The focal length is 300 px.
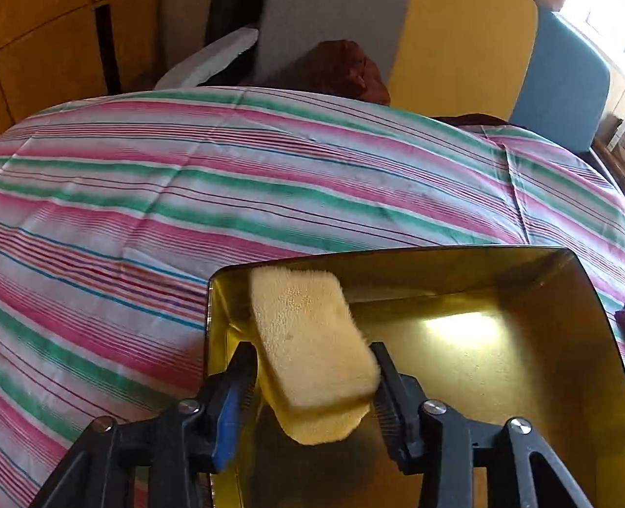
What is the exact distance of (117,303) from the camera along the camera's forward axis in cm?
17.0

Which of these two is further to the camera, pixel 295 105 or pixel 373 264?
pixel 295 105

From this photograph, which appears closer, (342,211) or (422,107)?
(342,211)

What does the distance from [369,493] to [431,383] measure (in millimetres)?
76

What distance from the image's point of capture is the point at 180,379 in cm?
15.0

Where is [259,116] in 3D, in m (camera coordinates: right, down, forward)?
(-0.058, -0.153, 0.306)

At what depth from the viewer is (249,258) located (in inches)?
8.01

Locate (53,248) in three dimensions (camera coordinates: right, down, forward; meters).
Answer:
(-0.220, -0.008, 0.186)

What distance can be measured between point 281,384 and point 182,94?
38.0cm

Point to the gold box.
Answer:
[610, 368]

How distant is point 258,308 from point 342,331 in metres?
0.036

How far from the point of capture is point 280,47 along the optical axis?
27.05 inches

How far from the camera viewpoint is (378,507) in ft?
0.381

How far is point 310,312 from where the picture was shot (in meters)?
0.122

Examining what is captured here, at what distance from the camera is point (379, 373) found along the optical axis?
9.9 cm

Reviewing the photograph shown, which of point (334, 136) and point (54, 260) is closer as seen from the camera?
point (54, 260)

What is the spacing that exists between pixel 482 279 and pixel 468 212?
0.306ft

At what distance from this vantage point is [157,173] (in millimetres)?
244
